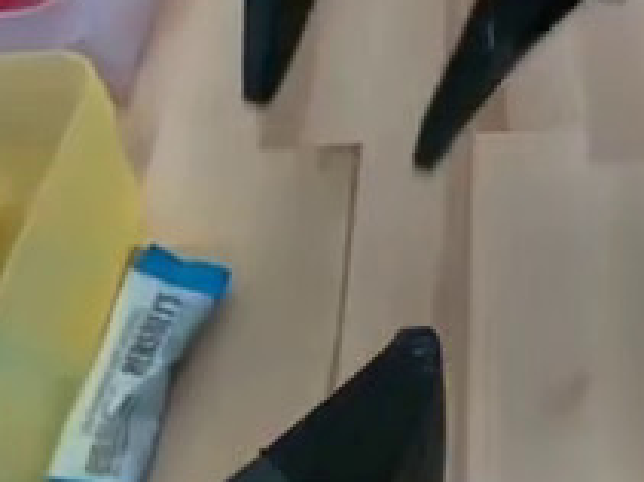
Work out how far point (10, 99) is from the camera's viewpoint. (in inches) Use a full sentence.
The distance from the camera to point (10, 99) is 14.7 in.

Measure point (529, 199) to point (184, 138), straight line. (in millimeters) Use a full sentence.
A string stretched from point (529, 199) to point (184, 138) would measure 146 mm.

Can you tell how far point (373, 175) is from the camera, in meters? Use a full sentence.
From where the picture was taken, point (373, 175) is about 0.376 m away.

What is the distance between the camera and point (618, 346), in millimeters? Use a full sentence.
In camera coordinates, point (618, 346) has a depth of 308 mm.

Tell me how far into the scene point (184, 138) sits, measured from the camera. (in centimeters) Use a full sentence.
The estimated depth of point (184, 138) from the camera is 41.2 cm.

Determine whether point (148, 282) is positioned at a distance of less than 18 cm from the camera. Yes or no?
no

